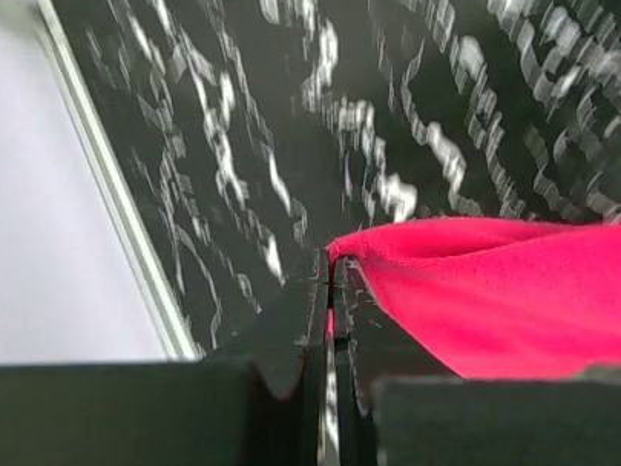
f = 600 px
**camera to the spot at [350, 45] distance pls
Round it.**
It's about 50 centimetres away.

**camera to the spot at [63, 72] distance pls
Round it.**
It's about 63 centimetres away.

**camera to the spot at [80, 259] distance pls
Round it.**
It's about 58 centimetres away.

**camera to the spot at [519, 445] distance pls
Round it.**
It's about 3 centimetres away.

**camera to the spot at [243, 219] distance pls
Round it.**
It's about 55 centimetres away.

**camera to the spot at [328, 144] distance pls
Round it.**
It's about 51 centimetres away.

